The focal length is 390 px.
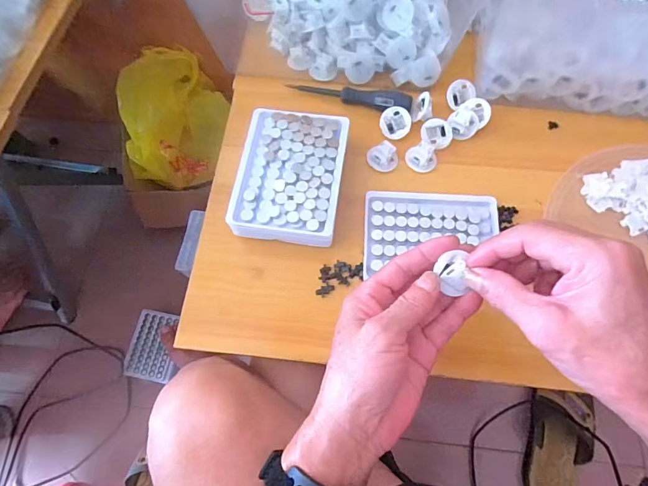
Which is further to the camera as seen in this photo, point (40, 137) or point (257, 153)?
point (40, 137)

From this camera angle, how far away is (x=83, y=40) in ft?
2.405

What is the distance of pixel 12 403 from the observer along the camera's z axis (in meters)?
0.818

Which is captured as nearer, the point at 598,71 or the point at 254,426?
the point at 254,426

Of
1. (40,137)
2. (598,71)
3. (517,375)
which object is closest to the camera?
(517,375)

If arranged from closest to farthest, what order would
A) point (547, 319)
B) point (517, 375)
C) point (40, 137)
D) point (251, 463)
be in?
point (547, 319), point (251, 463), point (517, 375), point (40, 137)

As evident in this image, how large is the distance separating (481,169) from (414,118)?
8.8cm

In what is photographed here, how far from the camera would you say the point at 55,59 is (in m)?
0.777

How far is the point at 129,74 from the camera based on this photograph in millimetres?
697

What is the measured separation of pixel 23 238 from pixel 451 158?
70.4 cm

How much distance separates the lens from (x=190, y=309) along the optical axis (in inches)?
14.39

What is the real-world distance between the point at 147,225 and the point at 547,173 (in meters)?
0.722

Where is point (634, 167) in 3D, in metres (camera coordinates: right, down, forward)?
(0.309, -0.075, 0.394)

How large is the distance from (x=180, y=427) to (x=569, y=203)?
0.396 m

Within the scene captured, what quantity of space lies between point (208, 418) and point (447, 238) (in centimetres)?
21.0

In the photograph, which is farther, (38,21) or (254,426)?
(38,21)

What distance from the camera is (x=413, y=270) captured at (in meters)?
0.290

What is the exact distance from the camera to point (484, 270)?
26.1 centimetres

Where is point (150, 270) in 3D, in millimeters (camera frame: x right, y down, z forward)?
(-456, 73, 1035)

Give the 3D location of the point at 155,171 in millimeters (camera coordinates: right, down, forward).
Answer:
(-335, -142, 786)

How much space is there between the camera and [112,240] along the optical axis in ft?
3.049

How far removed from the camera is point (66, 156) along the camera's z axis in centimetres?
97.5

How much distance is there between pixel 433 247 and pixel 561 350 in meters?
0.102
